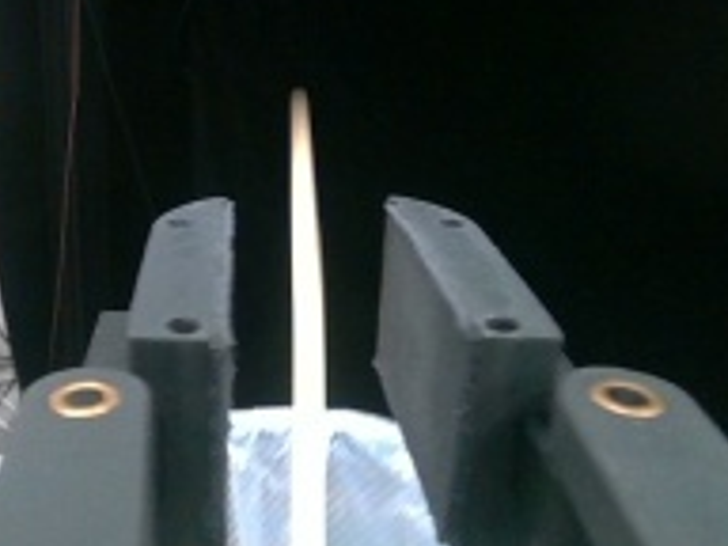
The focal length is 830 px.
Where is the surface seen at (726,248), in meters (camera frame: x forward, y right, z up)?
(1.003, 0.399, 0.030)

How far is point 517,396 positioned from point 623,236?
1.016 metres

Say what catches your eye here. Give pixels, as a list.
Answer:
- chopstick [301, 339]

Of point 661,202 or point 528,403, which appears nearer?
point 528,403

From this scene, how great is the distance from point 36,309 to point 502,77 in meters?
0.910

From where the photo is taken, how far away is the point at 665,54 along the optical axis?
969mm

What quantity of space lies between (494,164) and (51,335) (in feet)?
2.873

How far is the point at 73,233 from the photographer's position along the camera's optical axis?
137.5 cm

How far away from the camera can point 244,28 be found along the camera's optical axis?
1.282 metres

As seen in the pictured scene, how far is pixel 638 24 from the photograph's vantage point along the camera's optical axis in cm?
97.1

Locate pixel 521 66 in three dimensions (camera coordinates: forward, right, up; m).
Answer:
(1.058, 0.190, 0.259)

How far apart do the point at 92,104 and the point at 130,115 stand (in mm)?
72

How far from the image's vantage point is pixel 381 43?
45.45 inches

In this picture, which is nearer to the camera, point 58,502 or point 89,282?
point 58,502

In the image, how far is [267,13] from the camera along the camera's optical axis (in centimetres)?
124.6

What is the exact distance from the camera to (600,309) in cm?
110.0

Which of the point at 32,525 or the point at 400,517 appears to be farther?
the point at 400,517

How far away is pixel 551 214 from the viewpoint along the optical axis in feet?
3.597
